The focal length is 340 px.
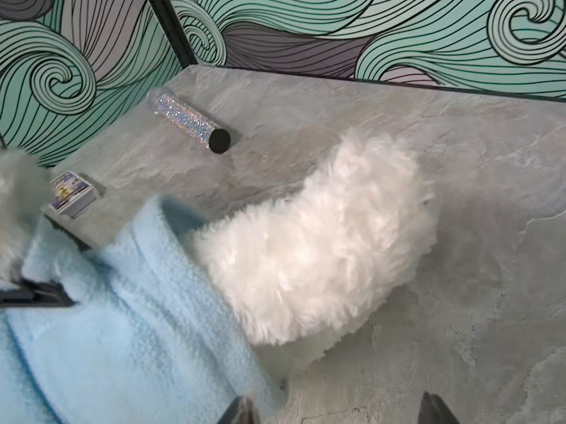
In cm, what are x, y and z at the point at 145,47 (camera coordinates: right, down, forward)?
(-29.2, -33.7, 81.8)

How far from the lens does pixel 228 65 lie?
83.1 centimetres

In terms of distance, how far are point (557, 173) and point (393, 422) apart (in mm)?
311

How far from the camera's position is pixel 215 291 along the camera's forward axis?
0.462 ft

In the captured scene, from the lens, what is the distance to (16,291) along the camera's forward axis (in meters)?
0.154

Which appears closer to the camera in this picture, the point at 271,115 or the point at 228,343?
the point at 228,343

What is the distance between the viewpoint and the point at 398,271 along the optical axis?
13.4 centimetres

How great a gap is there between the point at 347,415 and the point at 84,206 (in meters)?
0.485

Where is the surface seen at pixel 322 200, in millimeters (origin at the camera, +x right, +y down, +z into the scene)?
(16, -4, 134)

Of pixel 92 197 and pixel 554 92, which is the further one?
pixel 92 197

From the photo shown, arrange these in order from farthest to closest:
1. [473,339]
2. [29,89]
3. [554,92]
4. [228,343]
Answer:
[29,89], [554,92], [473,339], [228,343]

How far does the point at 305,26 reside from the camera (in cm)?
64.0

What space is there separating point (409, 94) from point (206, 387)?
0.508 m

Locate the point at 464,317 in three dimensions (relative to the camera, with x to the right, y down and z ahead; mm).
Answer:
(161, 88, 284)

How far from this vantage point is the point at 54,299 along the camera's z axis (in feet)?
0.510

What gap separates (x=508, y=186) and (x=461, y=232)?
8.4cm

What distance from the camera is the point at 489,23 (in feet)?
1.496

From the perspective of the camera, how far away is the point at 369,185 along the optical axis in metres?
0.129

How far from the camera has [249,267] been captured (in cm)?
14.0

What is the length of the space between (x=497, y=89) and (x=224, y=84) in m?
0.505

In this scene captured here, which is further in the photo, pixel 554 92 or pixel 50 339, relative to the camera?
pixel 554 92

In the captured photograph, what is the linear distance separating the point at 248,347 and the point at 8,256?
9.2 cm

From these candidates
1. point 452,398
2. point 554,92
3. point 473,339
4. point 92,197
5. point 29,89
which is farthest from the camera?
point 29,89
